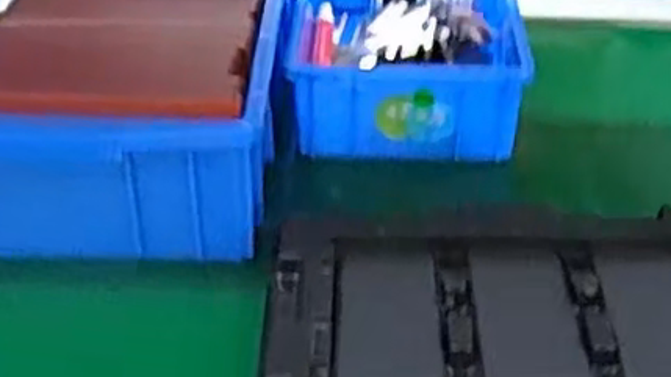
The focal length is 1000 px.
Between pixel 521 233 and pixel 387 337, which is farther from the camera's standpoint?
pixel 521 233

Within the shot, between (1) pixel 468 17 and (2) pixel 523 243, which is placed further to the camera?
(1) pixel 468 17

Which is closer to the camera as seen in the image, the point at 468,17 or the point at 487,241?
the point at 487,241

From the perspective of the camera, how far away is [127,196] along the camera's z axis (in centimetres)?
47.1

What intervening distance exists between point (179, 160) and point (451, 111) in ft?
0.520

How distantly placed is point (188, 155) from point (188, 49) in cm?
11.5

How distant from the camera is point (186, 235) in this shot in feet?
1.590

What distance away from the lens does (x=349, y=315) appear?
0.434 m

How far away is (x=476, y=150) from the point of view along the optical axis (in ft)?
1.824

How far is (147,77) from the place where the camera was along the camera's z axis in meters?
0.548

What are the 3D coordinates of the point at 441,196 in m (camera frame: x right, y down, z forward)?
(0.057, 0.004, 0.529)

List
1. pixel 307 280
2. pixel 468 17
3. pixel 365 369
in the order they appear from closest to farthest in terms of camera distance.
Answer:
pixel 365 369 → pixel 307 280 → pixel 468 17

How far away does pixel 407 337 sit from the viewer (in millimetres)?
421

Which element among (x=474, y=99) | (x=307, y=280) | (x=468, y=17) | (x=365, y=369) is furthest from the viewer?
(x=468, y=17)

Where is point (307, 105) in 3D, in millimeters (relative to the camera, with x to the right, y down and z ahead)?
(-15, -46, 551)

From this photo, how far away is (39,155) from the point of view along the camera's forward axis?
46.1 centimetres

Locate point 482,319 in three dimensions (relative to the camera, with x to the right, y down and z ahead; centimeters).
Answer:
(6.3, 5.6, 42.8)

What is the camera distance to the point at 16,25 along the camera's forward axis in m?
0.514

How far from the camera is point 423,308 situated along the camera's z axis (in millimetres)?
435

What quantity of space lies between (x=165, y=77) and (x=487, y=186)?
18.7 cm

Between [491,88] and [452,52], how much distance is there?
0.261 ft

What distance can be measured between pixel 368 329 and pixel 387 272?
37mm

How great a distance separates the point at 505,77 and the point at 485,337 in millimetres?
168
